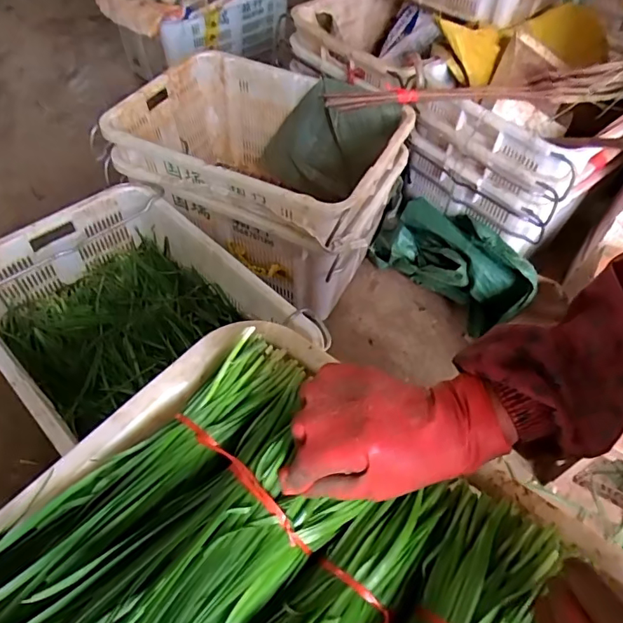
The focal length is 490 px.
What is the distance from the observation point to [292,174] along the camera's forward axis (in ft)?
4.55

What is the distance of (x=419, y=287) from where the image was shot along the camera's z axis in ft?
4.74

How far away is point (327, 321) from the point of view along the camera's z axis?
4.407ft

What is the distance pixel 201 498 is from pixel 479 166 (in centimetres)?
107.5

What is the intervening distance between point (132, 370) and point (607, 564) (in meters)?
0.83

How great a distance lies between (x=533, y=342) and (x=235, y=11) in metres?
1.93

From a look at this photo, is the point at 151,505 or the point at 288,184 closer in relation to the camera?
the point at 151,505

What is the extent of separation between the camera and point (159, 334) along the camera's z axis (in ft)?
3.34

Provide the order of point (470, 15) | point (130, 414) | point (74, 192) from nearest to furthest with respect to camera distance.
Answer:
point (130, 414), point (470, 15), point (74, 192)

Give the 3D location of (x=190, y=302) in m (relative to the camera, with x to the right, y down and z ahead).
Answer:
(-0.279, -0.020, 1.123)

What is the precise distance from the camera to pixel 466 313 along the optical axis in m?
1.37

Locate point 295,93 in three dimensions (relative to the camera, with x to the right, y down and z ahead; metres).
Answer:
(-0.043, -0.604, 1.352)

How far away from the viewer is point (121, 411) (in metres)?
0.42

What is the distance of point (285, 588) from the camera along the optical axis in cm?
34.5

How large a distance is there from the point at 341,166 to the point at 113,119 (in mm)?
601

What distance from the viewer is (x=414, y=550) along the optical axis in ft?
1.17

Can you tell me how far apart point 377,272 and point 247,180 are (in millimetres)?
583

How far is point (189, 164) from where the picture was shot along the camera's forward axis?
1.06m

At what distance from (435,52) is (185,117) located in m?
0.69

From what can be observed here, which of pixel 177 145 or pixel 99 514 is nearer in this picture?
pixel 99 514

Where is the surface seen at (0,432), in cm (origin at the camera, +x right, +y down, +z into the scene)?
(-71.2, 27.8, 111.8)

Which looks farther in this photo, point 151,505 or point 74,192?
point 74,192

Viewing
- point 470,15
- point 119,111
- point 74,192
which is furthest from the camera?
point 74,192
